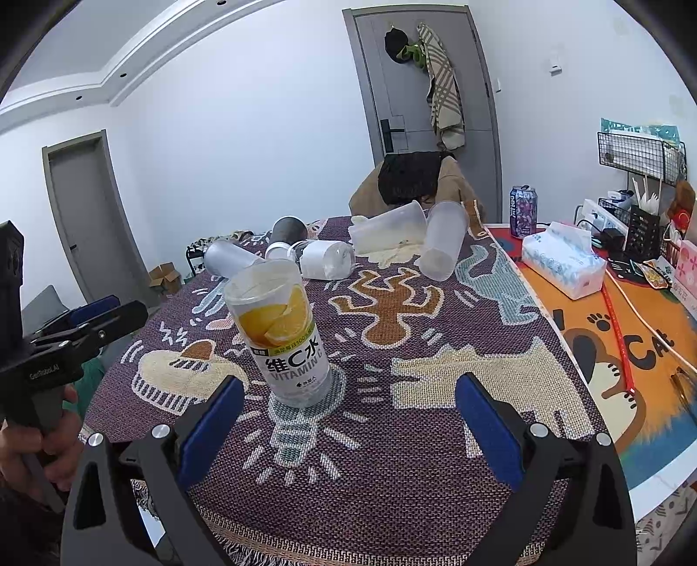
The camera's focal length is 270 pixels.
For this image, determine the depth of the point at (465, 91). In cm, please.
126 centimetres

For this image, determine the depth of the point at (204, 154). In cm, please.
171 centimetres

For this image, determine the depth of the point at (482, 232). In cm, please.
53 centimetres

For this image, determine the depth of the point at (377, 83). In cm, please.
134 centimetres

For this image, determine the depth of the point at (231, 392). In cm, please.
10 centimetres

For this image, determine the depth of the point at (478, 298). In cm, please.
34 centimetres

